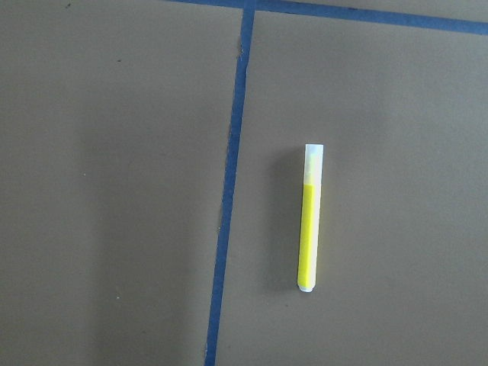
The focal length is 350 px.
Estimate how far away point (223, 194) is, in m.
0.32
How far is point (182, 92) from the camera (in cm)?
31.3
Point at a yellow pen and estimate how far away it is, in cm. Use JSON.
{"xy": [314, 152], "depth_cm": 31.0}
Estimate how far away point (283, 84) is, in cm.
31.0
